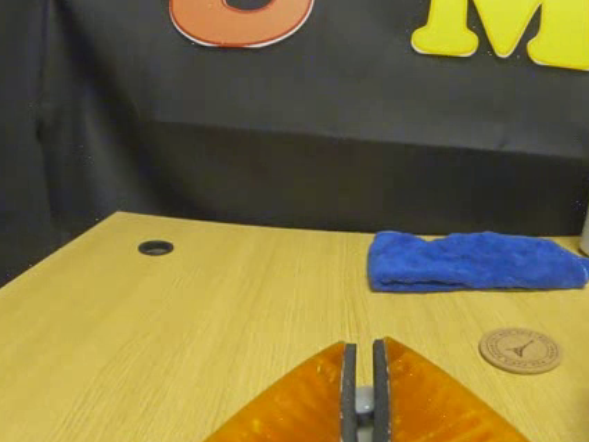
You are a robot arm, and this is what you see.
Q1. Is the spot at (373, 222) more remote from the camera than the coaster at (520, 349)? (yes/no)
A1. yes

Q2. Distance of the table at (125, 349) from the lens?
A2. The table at (125, 349) sits about 0.390 meters away.

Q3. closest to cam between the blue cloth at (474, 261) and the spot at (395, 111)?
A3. The blue cloth at (474, 261), by the look of it.

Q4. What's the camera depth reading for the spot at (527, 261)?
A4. Roughly 0.532 meters.

